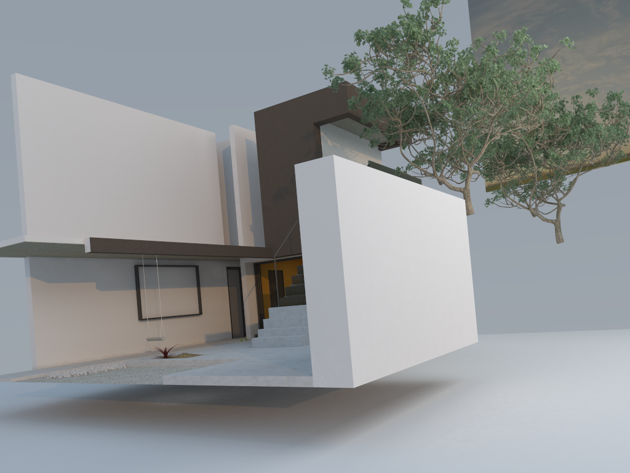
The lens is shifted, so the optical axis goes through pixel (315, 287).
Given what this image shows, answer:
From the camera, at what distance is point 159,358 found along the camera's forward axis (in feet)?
33.3

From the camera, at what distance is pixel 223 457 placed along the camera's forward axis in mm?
5671

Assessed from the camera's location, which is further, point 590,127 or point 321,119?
point 590,127

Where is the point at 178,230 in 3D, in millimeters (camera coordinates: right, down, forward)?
(-3472, -1473, 13839)

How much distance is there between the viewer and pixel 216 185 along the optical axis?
15147 mm

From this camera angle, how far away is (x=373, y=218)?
612 centimetres

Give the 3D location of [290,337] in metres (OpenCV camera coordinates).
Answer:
(-0.44, 0.90, 9.89)

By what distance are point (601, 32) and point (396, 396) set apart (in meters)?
18.1

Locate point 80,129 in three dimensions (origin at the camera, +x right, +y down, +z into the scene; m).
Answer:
(-5.07, -3.41, 11.72)

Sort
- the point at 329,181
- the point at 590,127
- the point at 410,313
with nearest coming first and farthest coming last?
the point at 329,181
the point at 410,313
the point at 590,127

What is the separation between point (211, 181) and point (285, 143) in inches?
107

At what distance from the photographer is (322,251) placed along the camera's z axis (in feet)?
18.4

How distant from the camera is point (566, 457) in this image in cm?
472

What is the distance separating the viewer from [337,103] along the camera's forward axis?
12558mm

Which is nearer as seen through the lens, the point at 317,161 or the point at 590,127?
the point at 317,161

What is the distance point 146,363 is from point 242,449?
170 inches

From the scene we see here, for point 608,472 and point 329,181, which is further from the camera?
point 329,181

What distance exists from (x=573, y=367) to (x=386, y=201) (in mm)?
5288

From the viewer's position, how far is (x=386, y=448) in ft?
17.9

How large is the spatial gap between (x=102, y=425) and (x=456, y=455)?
5.28 meters

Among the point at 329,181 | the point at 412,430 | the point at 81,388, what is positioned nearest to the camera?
the point at 329,181

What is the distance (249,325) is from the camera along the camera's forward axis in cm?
1459

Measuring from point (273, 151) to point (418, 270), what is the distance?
7635 mm
